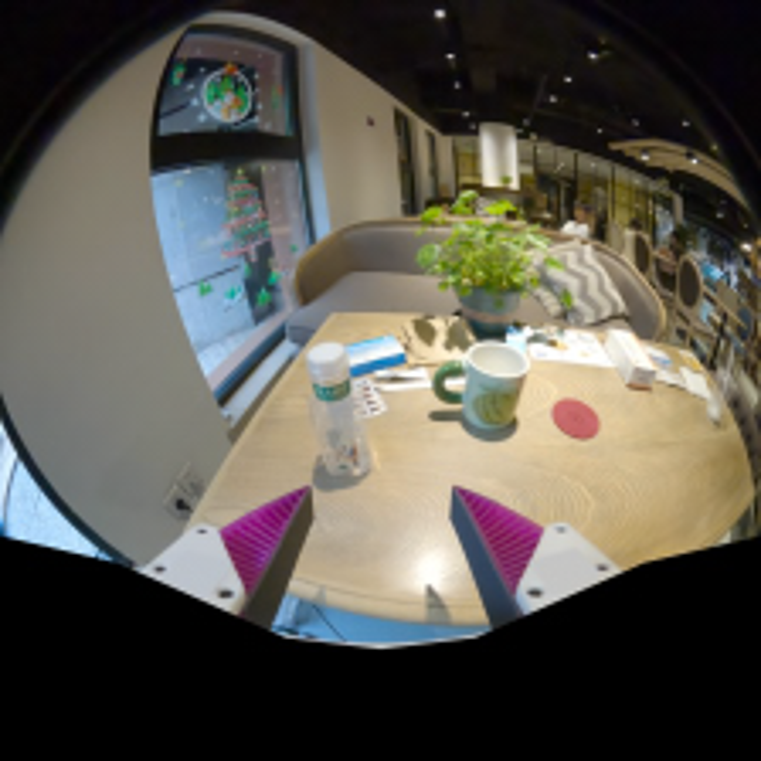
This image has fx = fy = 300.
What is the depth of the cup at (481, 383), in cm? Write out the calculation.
Actual size: about 11.2 cm
Edge pixels: (436, 370), (518, 394)
Apparent size = sqrt((518 - 436)^2 + (394 - 370)^2) = 85 px
Distance from the camera = focal length * actual size / apparent size = 300 * 11.2 / 85 = 39.5 cm
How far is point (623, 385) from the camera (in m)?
0.437
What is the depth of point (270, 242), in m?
1.344
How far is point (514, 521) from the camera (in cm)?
10.9
